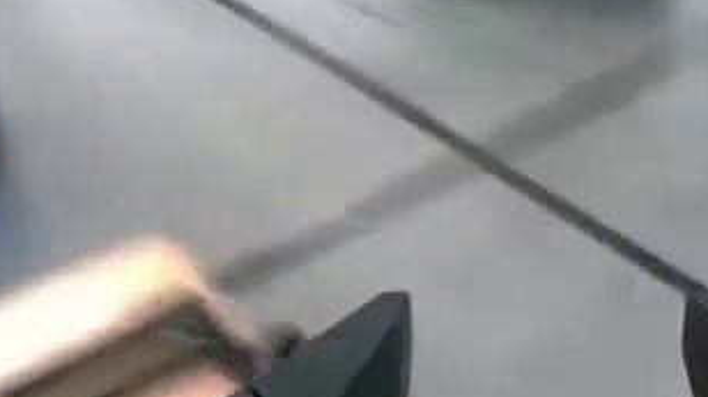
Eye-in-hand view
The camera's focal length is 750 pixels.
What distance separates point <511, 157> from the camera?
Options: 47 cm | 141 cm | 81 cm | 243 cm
243 cm
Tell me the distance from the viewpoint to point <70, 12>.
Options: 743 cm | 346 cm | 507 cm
346 cm
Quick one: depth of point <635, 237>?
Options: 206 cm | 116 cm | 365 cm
206 cm
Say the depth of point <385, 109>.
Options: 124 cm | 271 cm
271 cm
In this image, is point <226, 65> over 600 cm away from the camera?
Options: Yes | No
No
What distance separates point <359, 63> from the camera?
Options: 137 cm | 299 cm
299 cm
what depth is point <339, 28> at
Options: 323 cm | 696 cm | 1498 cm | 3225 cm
323 cm
